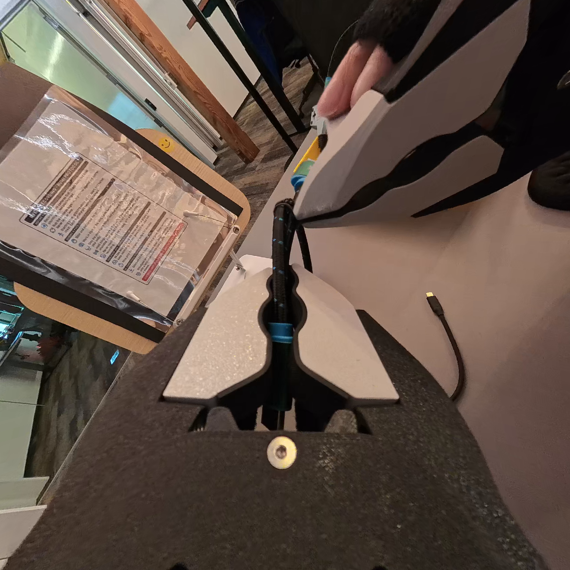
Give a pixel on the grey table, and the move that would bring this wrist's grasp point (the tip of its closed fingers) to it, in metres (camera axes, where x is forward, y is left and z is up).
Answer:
(462, 277), offset (0.162, -0.229, 0.001)

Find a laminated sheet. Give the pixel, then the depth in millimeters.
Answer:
[92,222], 366 millimeters

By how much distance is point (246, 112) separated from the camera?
14.624 feet

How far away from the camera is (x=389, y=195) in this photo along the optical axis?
109mm

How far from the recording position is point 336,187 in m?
0.101

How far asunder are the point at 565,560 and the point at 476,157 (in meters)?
0.295

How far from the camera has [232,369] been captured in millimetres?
71

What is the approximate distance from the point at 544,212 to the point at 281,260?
36.6cm

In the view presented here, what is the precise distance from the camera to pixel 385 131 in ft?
0.283

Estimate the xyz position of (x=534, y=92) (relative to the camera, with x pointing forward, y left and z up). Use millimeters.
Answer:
(87, -91, 70)

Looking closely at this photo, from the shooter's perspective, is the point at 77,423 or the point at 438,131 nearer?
the point at 438,131

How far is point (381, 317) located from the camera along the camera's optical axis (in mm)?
346

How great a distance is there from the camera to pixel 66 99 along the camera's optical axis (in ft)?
1.117

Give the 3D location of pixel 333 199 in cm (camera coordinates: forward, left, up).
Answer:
(10.5, -2.1, 3.7)

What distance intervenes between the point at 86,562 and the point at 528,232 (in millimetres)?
420

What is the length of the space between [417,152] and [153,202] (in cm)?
41.2

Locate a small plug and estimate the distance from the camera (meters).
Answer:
(436, 306), 0.302 meters

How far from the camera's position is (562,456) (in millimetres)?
198

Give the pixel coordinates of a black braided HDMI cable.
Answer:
(279, 240)

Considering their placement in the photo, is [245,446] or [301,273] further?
[301,273]
